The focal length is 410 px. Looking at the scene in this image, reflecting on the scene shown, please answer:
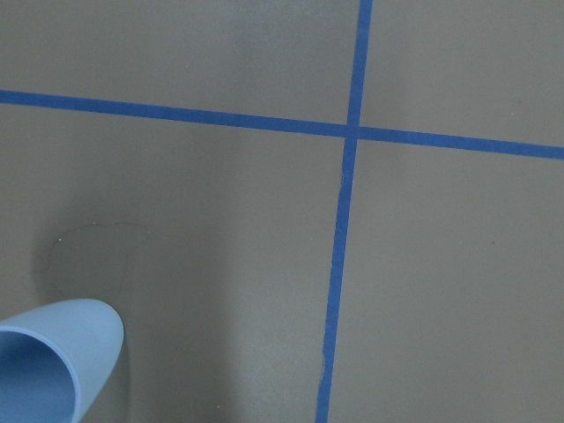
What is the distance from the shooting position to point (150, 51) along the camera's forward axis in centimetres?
31.7

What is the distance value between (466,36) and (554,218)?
16.6cm

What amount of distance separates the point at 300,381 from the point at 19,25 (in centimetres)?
35.9

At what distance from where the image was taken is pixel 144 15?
31.6cm

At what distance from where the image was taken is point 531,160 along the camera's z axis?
331 millimetres

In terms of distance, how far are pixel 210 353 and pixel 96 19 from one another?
0.279m

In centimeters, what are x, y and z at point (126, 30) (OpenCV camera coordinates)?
(-12.1, -14.0, 31.6)

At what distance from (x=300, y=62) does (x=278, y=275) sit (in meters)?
0.171

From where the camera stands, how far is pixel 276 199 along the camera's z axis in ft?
1.071

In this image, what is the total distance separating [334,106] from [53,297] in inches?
10.71

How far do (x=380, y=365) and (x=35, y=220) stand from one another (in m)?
0.302

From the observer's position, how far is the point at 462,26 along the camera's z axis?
32.4cm

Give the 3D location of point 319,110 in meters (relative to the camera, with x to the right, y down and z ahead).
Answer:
(0.030, -0.079, 0.324)

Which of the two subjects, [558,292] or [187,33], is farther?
[558,292]

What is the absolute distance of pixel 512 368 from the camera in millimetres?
340

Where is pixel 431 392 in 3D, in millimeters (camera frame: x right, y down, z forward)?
(125, 153, 339)

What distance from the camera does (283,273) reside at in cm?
33.0

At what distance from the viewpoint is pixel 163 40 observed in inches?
12.49

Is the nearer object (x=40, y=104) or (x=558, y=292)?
(x=40, y=104)

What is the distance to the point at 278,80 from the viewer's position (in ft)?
1.055
